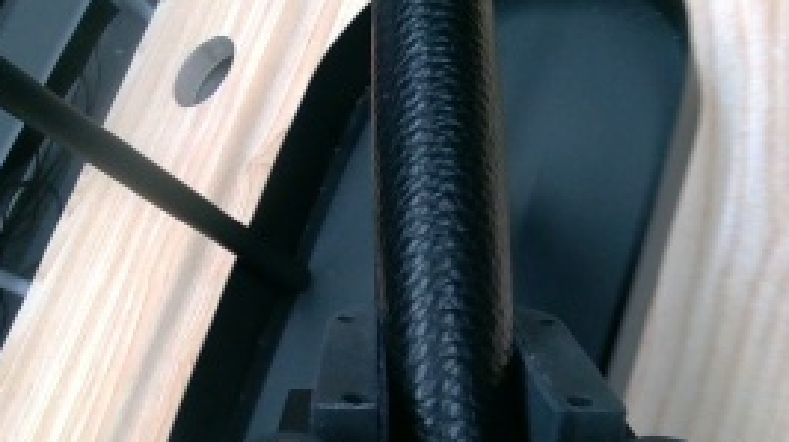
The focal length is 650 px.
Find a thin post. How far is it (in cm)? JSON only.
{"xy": [120, 173], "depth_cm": 20.4}
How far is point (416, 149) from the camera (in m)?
0.11
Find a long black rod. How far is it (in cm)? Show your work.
Pixel: (443, 188)
Edges: (381, 321), (511, 319)
Apparent size = sqrt((511 - 381)**2 + (321 - 319)**2) = 130 px
Physical size ~ 1.9 cm
Distance from the camera = focal length * physical size / apparent size = 650 * 1.9 / 130 = 9.5 cm
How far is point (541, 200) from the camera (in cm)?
23.5
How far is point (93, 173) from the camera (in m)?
0.41
